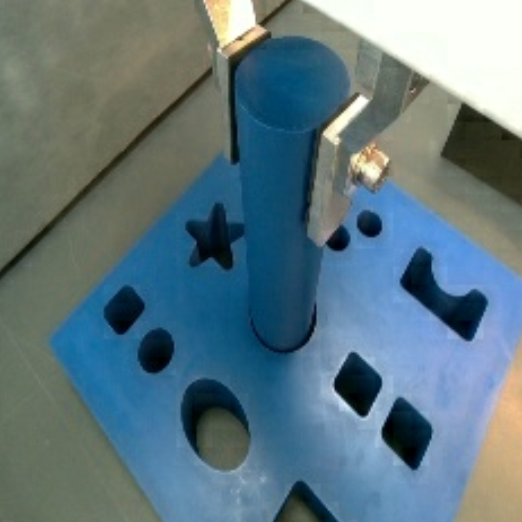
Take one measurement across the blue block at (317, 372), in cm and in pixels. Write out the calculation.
Actual span ≈ 24.7 cm
Endpoints: (94, 291), (484, 433)
Apparent span = √((484 − 94)² + (433 − 291)²) = 415 px
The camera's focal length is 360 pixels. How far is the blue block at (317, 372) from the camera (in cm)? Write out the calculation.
Depth = focal length × actual span ÷ apparent span = 360 × 24.7 ÷ 415 = 21.4 cm
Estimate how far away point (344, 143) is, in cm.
11.3
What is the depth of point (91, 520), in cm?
22.4
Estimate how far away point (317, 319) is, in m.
0.225
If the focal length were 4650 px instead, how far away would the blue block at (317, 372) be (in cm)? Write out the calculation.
Depth = focal length × actual span ÷ apparent span = 4650 × 24.7 ÷ 415 = 276.8 cm
